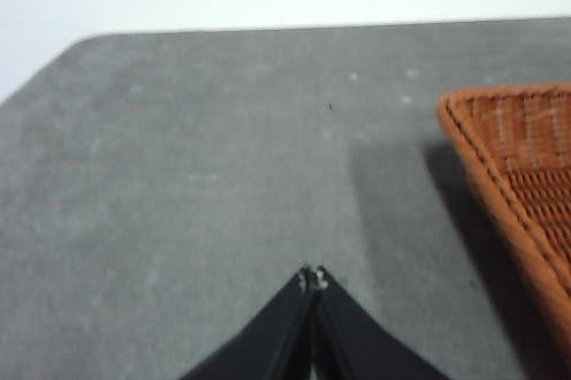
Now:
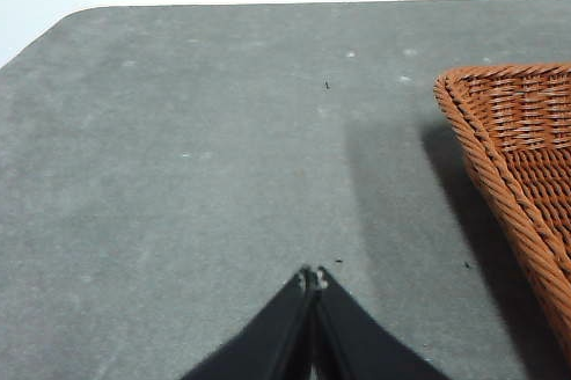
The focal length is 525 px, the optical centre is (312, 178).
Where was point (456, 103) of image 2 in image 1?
[458, 124]
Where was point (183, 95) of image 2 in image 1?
[189, 118]
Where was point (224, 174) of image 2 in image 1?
[230, 196]
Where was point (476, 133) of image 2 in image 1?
[478, 154]
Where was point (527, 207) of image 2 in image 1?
[530, 227]
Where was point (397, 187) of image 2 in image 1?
[401, 207]
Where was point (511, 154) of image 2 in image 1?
[513, 174]
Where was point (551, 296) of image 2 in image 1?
[555, 315]
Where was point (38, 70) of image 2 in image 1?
[48, 95]
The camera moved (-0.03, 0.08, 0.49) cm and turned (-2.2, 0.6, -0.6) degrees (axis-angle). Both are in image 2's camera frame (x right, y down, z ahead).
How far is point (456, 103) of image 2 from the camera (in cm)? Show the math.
Same point in image 1: (458, 124)
Lens distortion: small
Corrected for the turn = (458, 124) rotated by (2.2, -0.6, 0.6) degrees = (453, 105)
Parallax in x = 453 - 456 = -3 px, too small to triangulate
Depth by eye ≈ 33.5 cm
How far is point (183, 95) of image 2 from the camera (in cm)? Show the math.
Same point in image 1: (189, 118)
Lens distortion: small
Corrected for the turn = (189, 118) rotated by (2.2, -0.6, 0.6) degrees = (183, 96)
Parallax in y = 96 - 95 = 1 px, too small to triangulate
Depth by eye ≈ 49.3 cm
